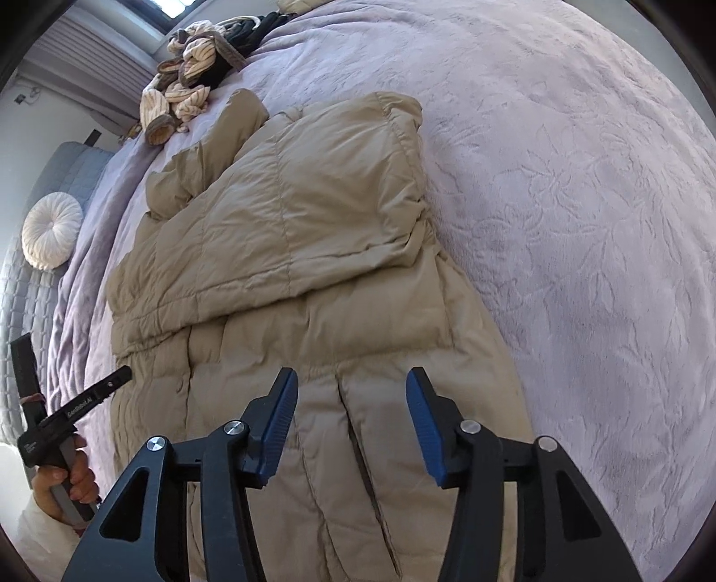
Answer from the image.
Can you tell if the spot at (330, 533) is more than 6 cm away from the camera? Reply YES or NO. YES
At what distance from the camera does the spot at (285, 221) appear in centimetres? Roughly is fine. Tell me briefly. Around 18 cm.
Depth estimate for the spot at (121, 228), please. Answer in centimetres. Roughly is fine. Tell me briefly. Looks like 54 cm.
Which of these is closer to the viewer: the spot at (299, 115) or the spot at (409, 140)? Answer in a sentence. The spot at (409, 140) is the nearer one.
